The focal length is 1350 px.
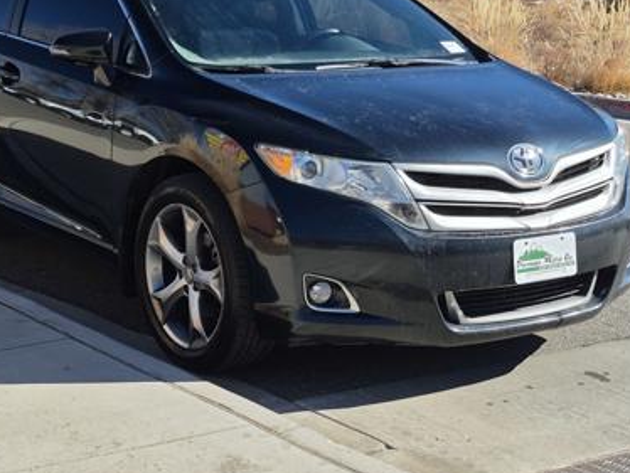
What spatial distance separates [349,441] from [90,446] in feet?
3.44

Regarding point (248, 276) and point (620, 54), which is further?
point (620, 54)

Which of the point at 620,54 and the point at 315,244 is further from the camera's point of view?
the point at 620,54

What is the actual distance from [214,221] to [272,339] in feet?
1.72

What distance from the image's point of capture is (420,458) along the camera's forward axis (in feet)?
16.4

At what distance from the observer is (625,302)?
7.10 metres

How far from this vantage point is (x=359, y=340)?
525 cm

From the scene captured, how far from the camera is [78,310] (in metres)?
6.61

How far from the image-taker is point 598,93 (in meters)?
14.4

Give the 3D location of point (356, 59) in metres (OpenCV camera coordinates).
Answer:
(0.19, -0.81, 6.20)

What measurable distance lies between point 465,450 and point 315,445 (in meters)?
0.74

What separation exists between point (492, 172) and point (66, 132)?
84.1 inches

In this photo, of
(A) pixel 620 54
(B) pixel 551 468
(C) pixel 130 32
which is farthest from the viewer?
(A) pixel 620 54

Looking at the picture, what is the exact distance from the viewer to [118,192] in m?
5.96

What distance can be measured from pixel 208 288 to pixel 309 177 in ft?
2.30

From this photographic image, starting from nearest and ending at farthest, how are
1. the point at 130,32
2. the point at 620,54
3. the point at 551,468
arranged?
the point at 551,468, the point at 130,32, the point at 620,54

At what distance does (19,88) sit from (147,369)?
1901mm

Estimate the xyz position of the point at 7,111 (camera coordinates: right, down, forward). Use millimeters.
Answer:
(-1541, -625, 6691)

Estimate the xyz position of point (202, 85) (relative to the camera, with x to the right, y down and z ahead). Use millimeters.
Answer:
(-469, -636, 5633)

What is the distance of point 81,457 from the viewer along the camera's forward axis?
449cm

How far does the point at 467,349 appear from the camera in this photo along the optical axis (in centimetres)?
625

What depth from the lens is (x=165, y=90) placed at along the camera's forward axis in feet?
18.8

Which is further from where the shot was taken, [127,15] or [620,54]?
[620,54]
